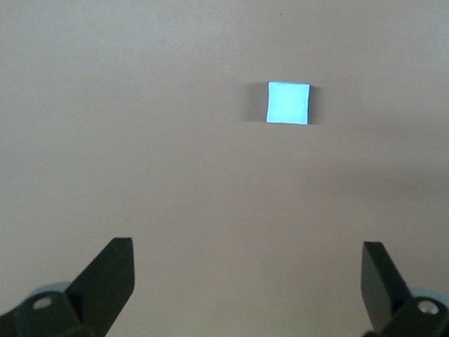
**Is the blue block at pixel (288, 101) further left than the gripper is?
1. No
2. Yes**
1

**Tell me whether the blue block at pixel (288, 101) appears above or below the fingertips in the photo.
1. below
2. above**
2

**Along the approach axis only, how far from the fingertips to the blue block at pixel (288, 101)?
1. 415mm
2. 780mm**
1

